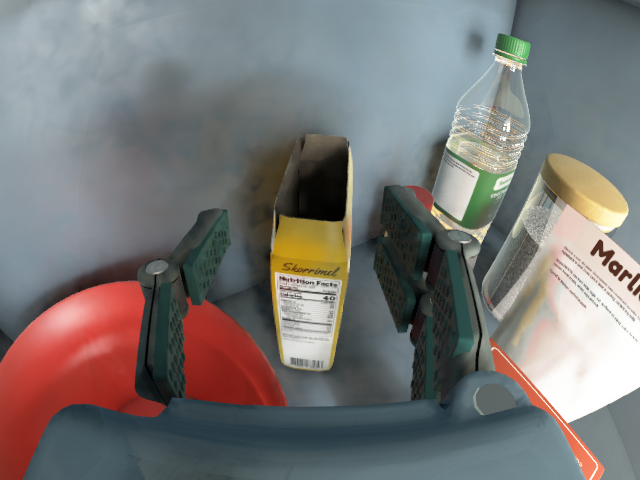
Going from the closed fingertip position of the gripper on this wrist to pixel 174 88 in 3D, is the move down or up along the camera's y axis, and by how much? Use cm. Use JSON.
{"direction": "up", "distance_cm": 10.1}

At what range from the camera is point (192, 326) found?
21.3cm

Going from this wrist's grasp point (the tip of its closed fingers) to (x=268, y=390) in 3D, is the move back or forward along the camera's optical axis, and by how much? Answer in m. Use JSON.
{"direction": "forward", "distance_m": 0.039}

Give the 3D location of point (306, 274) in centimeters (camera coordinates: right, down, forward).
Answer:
(-0.8, 1.9, 17.3)

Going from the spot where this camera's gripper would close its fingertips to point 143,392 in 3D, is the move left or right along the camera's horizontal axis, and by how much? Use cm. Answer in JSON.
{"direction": "left", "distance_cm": 3.7}

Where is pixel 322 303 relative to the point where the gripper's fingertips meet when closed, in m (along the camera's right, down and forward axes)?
(0.008, 0.038, 0.060)

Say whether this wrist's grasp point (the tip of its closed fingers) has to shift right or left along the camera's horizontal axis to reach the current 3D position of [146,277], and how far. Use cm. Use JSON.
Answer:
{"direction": "left", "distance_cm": 4.8}

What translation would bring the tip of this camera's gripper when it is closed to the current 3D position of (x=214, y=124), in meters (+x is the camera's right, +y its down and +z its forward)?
(-0.069, -0.085, 0.073)

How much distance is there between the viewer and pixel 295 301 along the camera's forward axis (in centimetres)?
19.2

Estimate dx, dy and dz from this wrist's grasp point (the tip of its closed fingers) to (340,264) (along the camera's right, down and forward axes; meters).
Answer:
(0.018, 0.012, 0.036)

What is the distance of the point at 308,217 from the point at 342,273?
12.8 centimetres

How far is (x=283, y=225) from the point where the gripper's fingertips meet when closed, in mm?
31

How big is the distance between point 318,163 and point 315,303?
0.12m

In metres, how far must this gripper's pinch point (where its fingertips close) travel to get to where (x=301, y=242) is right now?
0.03

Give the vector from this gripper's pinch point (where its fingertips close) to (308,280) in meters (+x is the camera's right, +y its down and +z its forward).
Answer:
(0.000, 0.022, 0.046)

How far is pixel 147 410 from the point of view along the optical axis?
218mm

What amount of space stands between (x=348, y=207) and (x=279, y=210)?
0.135 feet

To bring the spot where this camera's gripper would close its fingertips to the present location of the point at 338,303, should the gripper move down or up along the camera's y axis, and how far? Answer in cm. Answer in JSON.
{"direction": "down", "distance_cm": 3.8}

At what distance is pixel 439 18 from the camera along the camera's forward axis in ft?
0.76

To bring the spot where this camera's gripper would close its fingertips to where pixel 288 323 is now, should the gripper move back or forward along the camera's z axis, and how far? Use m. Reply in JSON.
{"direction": "forward", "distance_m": 0.080}
